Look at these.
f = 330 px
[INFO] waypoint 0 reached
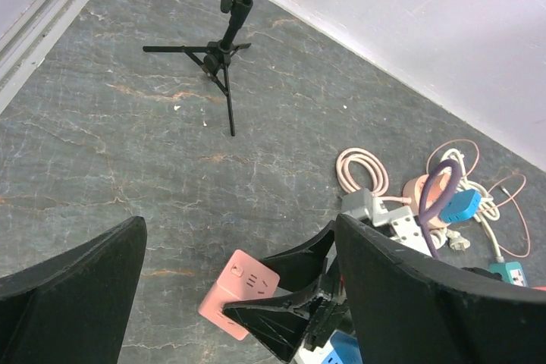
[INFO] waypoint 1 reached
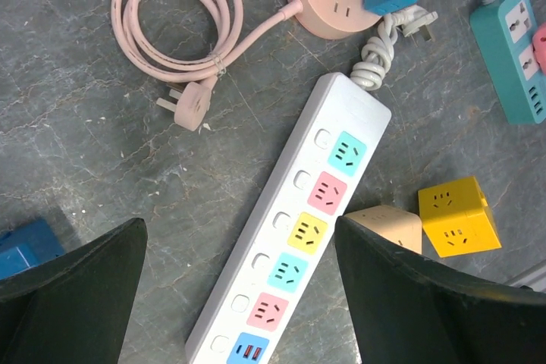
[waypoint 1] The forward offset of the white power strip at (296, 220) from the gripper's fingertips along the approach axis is 8.5 cm.
